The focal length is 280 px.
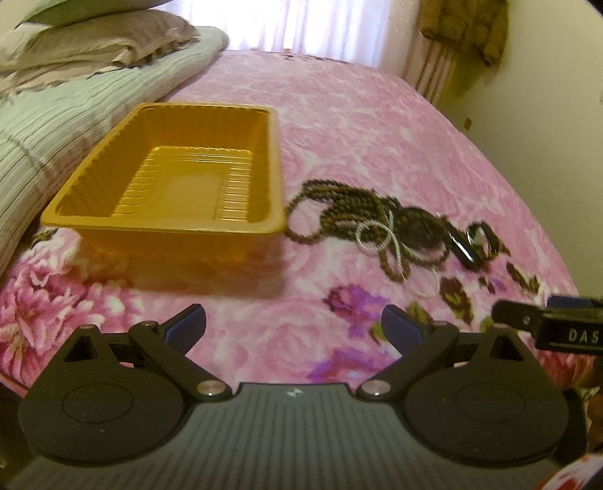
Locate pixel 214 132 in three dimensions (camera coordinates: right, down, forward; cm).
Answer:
(-11.4, -15.3, 36.9)

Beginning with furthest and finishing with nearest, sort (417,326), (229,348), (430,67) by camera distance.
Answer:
(430,67), (229,348), (417,326)

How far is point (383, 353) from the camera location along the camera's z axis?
0.204 m

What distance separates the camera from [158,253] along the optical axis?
0.231m

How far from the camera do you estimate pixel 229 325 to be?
0.203m

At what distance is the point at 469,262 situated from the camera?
289 millimetres

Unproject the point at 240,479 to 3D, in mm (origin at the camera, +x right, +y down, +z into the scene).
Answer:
(-9, 40, 34)

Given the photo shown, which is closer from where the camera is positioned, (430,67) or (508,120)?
(508,120)

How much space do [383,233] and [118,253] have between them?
27.3 centimetres

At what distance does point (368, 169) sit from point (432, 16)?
5.874 ft

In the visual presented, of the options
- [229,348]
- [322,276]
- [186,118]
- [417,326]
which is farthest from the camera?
[186,118]

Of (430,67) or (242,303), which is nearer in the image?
(242,303)

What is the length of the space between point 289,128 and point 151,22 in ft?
1.639

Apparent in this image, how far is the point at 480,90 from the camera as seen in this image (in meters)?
1.557

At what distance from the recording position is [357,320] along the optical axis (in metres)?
0.223

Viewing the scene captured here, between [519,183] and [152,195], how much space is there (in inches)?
74.27

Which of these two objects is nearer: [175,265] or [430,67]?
[175,265]

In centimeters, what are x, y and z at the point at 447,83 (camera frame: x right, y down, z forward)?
(115.7, -118.1, 165.0)

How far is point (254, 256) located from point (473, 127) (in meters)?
2.171

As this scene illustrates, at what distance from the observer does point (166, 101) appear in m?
0.537

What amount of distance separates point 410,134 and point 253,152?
0.405 meters

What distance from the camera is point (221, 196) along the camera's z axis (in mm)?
316

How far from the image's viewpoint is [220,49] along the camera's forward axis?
1005 mm
